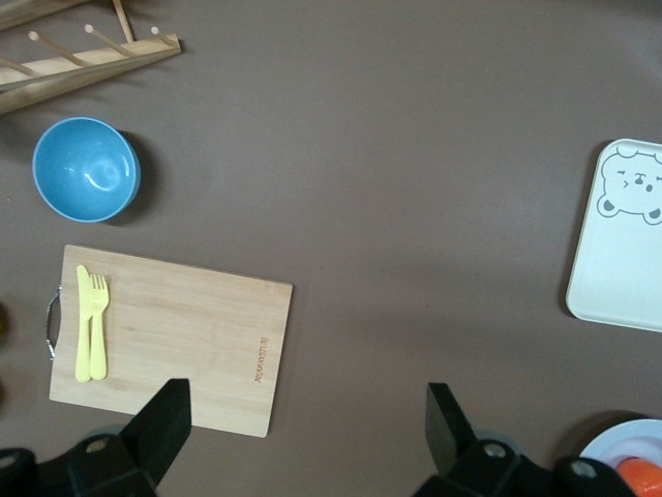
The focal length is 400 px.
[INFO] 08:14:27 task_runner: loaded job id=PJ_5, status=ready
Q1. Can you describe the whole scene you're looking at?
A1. A grey surface holds a blue bowl, a light wooden cutting board with a yellow knife and fork on it, and part of a wooden rack with pegs. On the right are a white tray with a bear drawing and a pale dish with something orange-red in it. Two black gripper fingers show at the bottom edge.

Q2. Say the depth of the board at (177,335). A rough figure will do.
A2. 583 millimetres

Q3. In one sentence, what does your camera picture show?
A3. It shows kitchen items, including a bowl, a cutting board with cutlery, a bear tray and a wooden rack, spread out on a grey surface above your black gripper fingers.

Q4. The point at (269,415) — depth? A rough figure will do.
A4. 600 millimetres

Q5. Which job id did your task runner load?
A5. The job id loaded was PJ_5.

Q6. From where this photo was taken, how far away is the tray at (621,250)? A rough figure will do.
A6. 583 millimetres

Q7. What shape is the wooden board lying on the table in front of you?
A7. Rectangular

